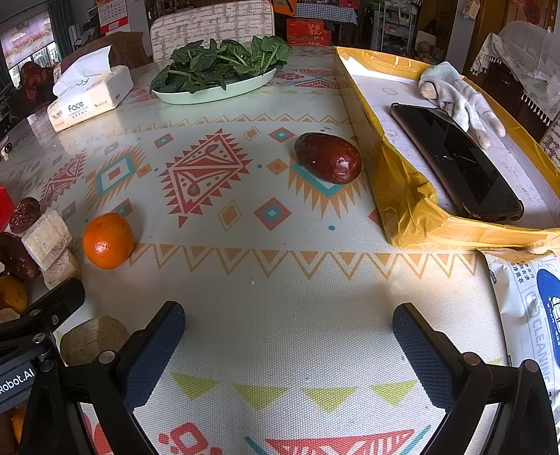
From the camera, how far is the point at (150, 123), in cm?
23.6 centimeters from the camera.

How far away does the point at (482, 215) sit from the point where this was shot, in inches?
That's 5.0 inches.

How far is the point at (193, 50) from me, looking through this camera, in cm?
23.8 centimeters.

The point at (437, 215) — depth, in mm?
Depth: 94 millimeters.

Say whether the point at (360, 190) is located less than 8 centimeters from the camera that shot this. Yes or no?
No

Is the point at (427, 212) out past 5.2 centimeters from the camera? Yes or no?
Yes

